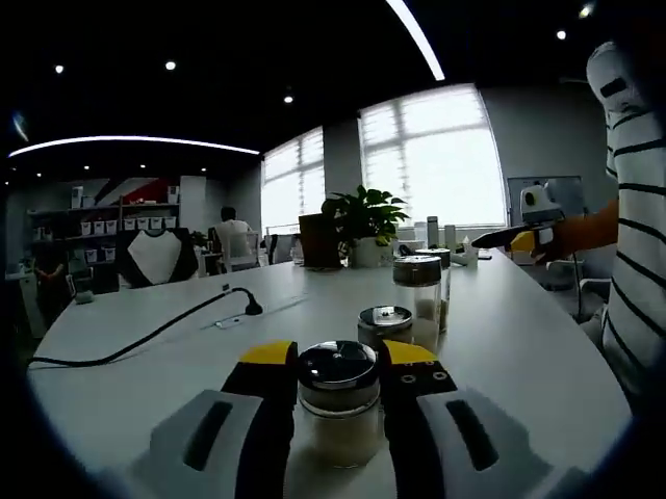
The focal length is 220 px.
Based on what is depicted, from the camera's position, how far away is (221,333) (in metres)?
0.309

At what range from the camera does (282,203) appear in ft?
12.641

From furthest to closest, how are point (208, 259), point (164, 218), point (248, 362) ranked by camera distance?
point (164, 218) > point (208, 259) > point (248, 362)

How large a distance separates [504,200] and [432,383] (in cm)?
251.9

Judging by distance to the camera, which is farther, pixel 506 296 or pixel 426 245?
pixel 426 245

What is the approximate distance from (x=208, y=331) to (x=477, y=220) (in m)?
2.488

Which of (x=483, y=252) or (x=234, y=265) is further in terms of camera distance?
(x=234, y=265)

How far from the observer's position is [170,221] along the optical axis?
3.596 meters

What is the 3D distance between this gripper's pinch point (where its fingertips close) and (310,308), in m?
0.334

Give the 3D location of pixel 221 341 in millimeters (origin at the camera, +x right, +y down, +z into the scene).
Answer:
(-183, 146, 279)

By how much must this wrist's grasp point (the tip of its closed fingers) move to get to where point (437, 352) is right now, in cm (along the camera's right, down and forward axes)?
(12.5, 8.2, 10.6)

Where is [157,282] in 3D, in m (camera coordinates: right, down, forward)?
(-0.866, 0.168, 0.763)

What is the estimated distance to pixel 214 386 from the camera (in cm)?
17.2

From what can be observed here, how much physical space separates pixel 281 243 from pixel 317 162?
177.6 centimetres

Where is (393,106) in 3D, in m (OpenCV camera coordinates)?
(0.724, -1.875, 2.422)

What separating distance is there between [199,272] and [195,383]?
267.4cm

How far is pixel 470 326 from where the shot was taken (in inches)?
11.03

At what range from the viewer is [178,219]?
3772 millimetres

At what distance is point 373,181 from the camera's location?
2741 millimetres

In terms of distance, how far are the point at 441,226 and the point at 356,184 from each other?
123.6 centimetres

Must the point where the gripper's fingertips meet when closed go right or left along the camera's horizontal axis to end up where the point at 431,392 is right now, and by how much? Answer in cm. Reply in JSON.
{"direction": "right", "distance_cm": 3.5}

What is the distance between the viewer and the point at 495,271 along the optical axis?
0.606 m

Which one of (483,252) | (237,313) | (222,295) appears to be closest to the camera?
(222,295)

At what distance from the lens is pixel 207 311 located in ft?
1.348

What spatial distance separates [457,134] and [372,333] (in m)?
2.681

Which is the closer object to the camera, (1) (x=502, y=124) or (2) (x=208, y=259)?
(1) (x=502, y=124)

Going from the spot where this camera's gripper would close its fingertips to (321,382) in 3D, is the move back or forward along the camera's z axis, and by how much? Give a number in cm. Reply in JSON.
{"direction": "back", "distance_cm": 3.4}
